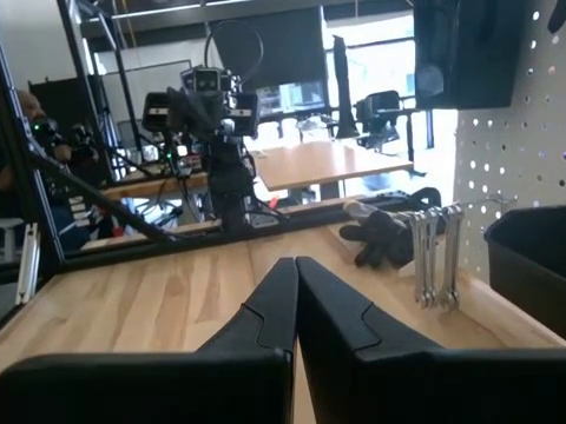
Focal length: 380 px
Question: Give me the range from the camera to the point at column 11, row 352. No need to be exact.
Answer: 478 mm

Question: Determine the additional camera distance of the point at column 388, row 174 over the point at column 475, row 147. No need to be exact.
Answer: 1772 mm

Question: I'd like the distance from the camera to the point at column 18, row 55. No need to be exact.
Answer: 3393 mm

